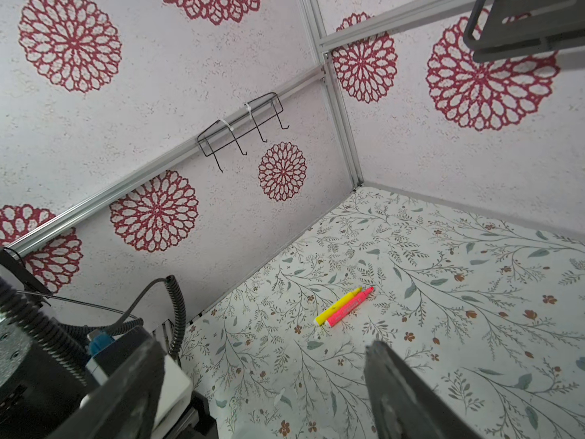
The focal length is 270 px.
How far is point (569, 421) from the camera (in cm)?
31.5
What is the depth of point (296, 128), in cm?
80.6
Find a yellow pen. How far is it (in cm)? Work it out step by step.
Position in the image: (347, 298)
Opposite edges: (316, 323), (358, 287)
Size in the image = √((358 − 316)² + (323 − 287)²) = 55 px
Real size ≈ 11.3 cm
Distance = focal length × real size ÷ size in the image = 270 × 11.3 ÷ 55 = 55.5 cm
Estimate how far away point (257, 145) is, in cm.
76.1
